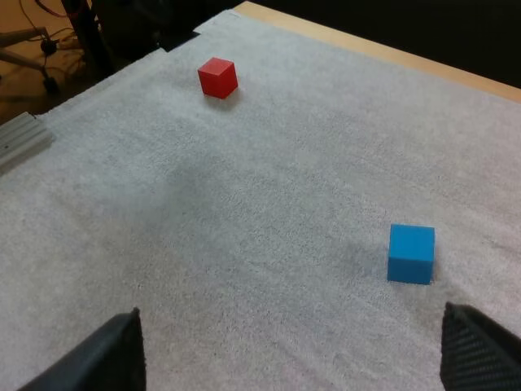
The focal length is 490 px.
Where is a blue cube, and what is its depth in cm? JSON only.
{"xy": [410, 254], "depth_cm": 45.8}
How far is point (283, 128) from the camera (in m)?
0.665
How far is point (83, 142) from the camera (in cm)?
69.3
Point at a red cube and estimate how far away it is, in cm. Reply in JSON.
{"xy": [217, 76], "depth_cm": 70.1}
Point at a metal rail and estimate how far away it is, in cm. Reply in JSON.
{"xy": [20, 136], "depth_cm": 69.3}
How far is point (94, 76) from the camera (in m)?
2.214
